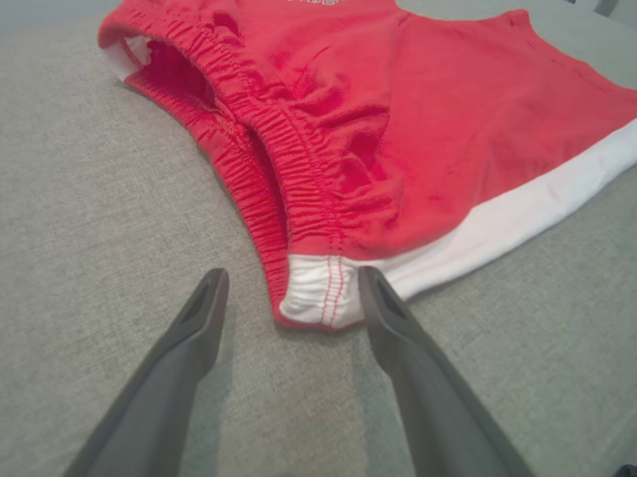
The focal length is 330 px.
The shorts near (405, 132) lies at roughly 17.6 centimetres from the camera.
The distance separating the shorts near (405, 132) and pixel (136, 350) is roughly 15.8 centimetres.
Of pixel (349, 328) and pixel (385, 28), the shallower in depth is pixel (349, 328).
